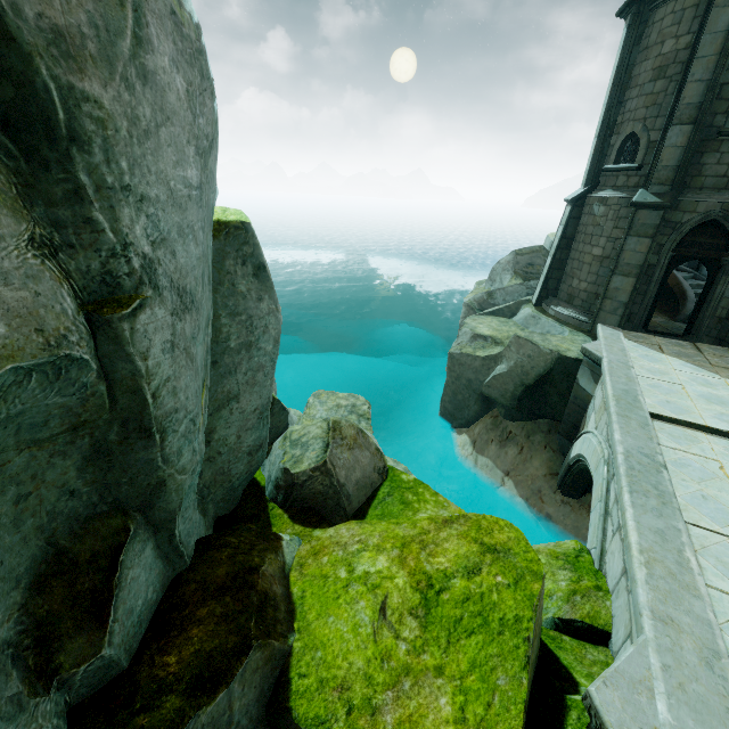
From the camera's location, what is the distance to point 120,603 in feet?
9.40

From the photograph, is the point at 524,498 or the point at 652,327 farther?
the point at 652,327

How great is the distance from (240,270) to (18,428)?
2.94 meters

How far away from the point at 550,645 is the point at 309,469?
3.82m

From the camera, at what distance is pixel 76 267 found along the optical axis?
86.2 inches

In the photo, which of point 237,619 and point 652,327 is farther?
point 652,327

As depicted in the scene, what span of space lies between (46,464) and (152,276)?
1.44 m

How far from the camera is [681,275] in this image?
1501cm

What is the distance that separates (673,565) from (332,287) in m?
69.0

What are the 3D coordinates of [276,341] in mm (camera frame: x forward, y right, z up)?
(5355, -1297, 343)

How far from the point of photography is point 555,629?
4840mm

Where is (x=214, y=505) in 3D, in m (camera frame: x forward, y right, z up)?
(5.21, -2.14, -2.01)

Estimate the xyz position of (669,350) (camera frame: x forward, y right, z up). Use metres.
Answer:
(10.77, 9.00, 0.42)

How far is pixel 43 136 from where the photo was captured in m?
1.91

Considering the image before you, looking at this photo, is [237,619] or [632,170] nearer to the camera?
[237,619]

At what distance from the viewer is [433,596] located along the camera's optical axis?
404 cm

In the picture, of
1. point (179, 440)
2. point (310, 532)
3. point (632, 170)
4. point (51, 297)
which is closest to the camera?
point (51, 297)

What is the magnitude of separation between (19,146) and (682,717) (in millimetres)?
6012

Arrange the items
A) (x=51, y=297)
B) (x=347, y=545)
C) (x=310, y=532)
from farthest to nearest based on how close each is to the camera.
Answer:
(x=310, y=532) → (x=347, y=545) → (x=51, y=297)

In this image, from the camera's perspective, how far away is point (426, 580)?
413cm

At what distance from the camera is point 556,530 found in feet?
35.7

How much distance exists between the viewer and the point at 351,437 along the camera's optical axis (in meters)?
6.27

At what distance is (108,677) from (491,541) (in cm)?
398
